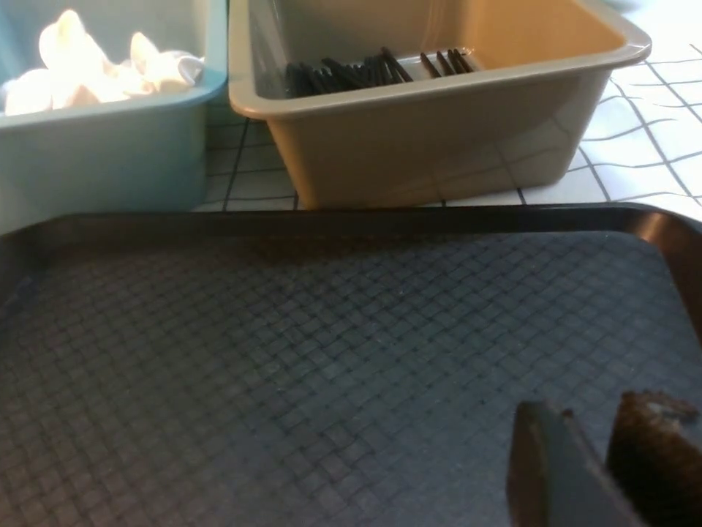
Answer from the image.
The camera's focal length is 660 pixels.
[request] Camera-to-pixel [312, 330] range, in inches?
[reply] about 13.7 inches
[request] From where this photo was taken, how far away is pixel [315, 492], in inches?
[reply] about 10.7 inches
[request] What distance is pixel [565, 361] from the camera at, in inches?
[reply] about 12.3 inches
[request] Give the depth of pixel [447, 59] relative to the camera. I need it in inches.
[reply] about 25.1 inches
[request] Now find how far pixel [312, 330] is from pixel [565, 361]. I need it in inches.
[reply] about 5.0 inches
